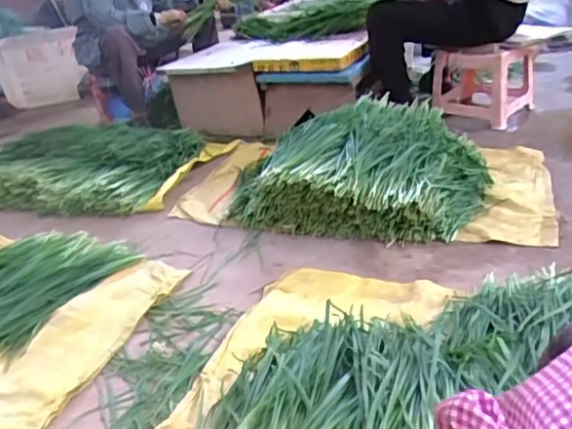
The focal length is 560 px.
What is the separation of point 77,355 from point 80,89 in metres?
1.539

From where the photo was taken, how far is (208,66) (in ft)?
6.156

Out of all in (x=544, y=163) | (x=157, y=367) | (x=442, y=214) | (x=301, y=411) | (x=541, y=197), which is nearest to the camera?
(x=301, y=411)

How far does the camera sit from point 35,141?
1885 millimetres

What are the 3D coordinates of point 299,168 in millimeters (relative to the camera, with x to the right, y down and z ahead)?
(32, -109, 1327)

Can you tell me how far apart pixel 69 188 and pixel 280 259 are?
68.5cm

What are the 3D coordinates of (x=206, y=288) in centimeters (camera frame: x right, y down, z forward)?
(-17.3, 15.9, 122.0)

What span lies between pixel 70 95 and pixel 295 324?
82.61 inches

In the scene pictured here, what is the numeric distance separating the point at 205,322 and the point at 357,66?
3.349 ft

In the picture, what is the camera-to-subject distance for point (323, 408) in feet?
2.467

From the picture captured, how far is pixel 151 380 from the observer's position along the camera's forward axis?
987mm

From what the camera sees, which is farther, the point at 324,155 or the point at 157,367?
the point at 324,155

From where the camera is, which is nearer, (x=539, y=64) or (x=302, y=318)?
(x=302, y=318)

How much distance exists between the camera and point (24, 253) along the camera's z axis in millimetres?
1353

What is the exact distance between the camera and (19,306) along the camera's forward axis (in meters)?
1.168

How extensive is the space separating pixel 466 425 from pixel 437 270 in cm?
92.1

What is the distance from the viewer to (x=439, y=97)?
2.165 metres

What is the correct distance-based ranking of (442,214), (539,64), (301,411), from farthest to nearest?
(539,64), (442,214), (301,411)

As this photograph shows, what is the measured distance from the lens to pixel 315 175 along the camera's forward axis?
1304mm

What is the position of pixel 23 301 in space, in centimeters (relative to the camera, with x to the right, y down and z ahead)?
(-54.9, 18.3, 118.2)

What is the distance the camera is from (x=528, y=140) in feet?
5.866

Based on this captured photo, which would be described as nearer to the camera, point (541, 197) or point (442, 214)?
point (442, 214)

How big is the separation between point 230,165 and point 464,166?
2.250 ft
